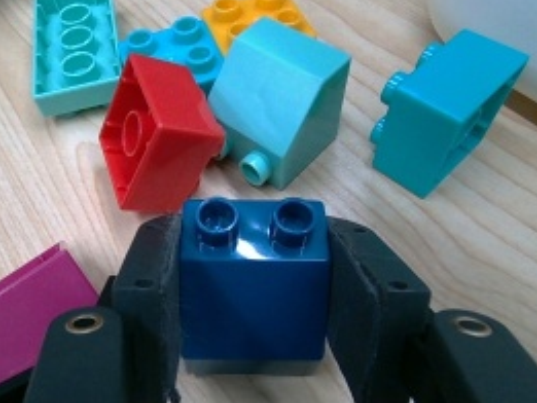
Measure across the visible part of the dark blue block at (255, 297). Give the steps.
Real size ≈ 3.7 cm
Edges: (255, 200), (255, 373)
Apparent size = 373 - 200 = 173 px
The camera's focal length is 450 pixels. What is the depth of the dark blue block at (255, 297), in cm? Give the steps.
Depth = focal length * real size / apparent size = 450 * 3.7 / 173 = 9.6 cm
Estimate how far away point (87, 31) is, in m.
0.171
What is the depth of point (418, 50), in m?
0.163
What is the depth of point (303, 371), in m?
0.094
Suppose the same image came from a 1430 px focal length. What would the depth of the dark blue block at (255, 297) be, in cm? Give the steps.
Depth = focal length * real size / apparent size = 1430 * 3.7 / 173 = 30.6 cm
